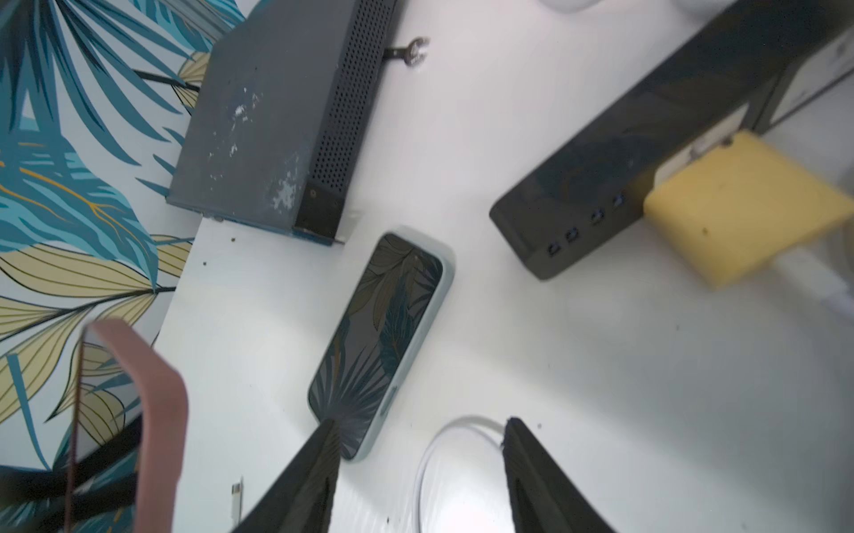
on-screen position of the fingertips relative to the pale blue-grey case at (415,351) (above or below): below
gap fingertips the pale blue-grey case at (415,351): 4.2 inches
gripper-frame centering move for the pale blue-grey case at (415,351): 0.2 inches to the left; 2.0 inches down
